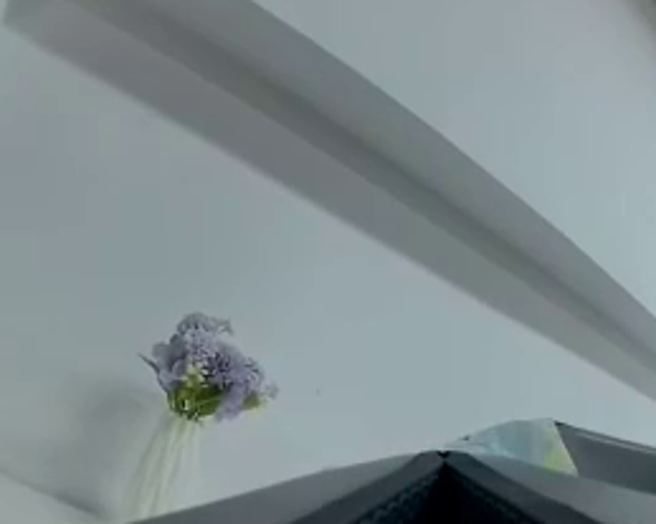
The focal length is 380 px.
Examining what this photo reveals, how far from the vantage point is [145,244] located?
56.3cm

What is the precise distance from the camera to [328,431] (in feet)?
1.99

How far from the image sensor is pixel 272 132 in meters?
0.65

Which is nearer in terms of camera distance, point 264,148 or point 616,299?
point 264,148

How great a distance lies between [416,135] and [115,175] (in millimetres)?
468

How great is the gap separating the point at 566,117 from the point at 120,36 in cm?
88.3

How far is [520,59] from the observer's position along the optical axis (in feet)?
2.24

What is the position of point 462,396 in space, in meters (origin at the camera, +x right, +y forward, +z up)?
(0.256, 0.700, -0.271)

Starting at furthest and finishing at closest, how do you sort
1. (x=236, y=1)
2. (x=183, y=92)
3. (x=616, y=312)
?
(x=616, y=312) → (x=183, y=92) → (x=236, y=1)

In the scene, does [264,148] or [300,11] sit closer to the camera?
[300,11]

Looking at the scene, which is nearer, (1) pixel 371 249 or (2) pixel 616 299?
(1) pixel 371 249

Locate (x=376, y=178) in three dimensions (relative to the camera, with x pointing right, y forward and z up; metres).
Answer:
(0.085, 0.703, 0.156)

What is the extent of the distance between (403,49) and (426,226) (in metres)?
0.33

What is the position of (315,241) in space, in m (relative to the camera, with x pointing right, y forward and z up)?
(-0.022, 0.648, 0.034)

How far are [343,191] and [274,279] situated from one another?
19.6 centimetres

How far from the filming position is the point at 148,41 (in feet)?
1.96

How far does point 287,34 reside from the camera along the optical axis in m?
0.53

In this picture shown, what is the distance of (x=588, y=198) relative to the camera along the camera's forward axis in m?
0.70

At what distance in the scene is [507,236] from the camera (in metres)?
0.76

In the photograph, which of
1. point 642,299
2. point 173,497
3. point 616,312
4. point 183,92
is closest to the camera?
point 173,497

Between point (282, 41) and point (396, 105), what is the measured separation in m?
0.20

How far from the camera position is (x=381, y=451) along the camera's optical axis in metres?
0.63

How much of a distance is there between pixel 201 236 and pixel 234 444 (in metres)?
0.31
